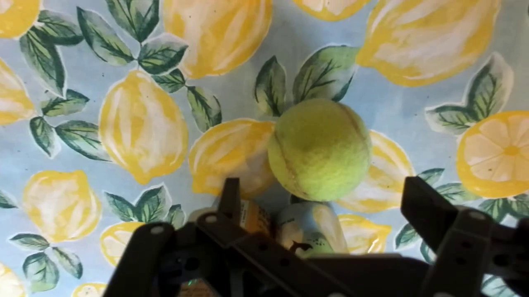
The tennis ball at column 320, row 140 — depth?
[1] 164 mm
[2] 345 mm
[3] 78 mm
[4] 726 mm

1

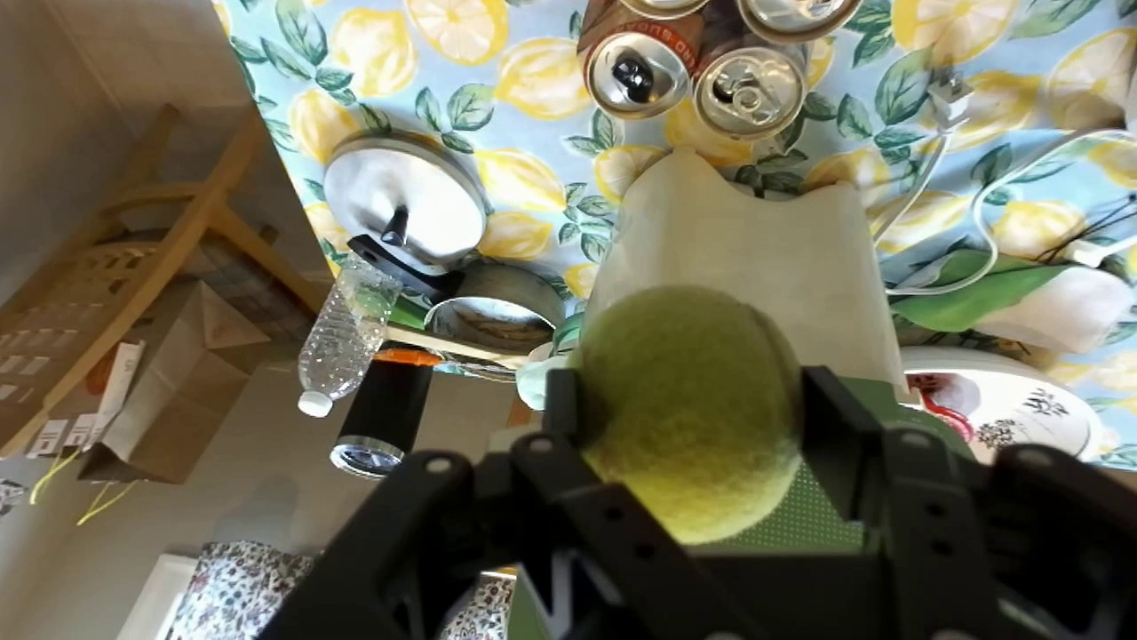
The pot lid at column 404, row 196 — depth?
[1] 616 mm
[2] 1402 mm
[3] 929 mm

1

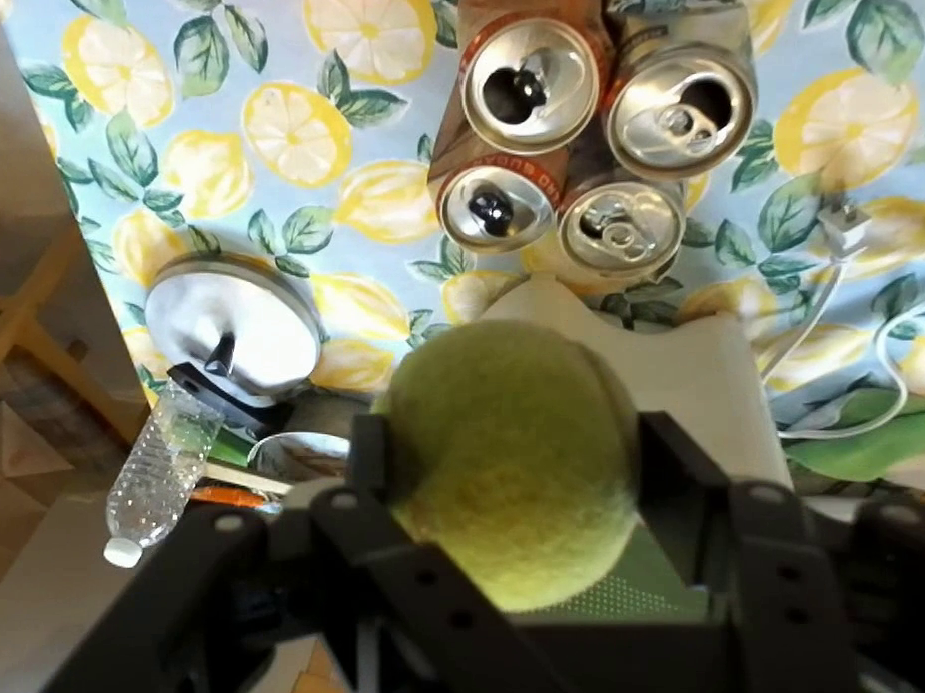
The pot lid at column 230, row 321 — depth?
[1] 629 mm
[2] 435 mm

1

